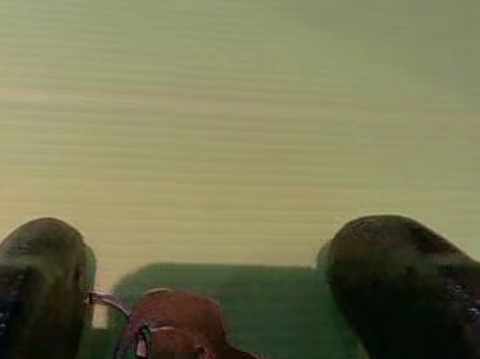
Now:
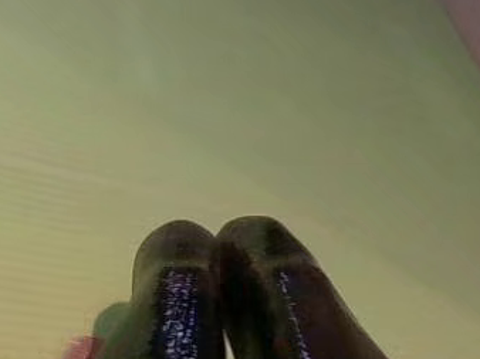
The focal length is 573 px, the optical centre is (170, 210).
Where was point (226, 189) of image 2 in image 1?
[344, 96]
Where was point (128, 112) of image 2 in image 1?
[191, 10]
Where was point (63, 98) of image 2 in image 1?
[96, 7]
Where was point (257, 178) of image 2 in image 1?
[392, 72]
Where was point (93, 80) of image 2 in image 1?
out of view
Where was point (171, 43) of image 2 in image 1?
out of view
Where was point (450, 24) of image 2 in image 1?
out of view
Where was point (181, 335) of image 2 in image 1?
on the gripper
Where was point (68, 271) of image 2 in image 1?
[110, 256]
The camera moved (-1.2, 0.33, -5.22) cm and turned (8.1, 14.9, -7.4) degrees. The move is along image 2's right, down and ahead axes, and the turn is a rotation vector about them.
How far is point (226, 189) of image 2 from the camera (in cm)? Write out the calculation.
Match in image 1: (344, 96)
Lens distortion: small
Corrected for the turn = (344, 96) rotated by (-8.1, -14.9, 7.4) degrees = (196, 194)
Parallax in x = 196 - 226 = -30 px
Pixels from centre = 196 - 170 = 26 px
Depth = (focal length * move right - pixels from centre * move ahead) / parallax = (573 * (-1.2) - 26 * (-5.22)) / (-30) = (-687.6 - (-135.72)) / (-30) = -551.88 / (-30) = 18.4 cm
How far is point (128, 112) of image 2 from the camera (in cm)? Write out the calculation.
Match in image 1: (191, 10)
Lens distortion: small
Corrected for the turn = (191, 10) rotated by (-8.1, -14.9, 7.4) degrees = (62, 89)
Parallax in x = 62 - 128 = -66 px
Pixels from centre = 62 - 170 = -108 px
Depth = (focal length * move right - pixels from centre * move ahead) / parallax = (573 * (-1.2) - (-108) * (-5.22)) / (-66) = (-687.6 - 563.76) / (-66) = -1251.36 / (-66) = 19.0 cm
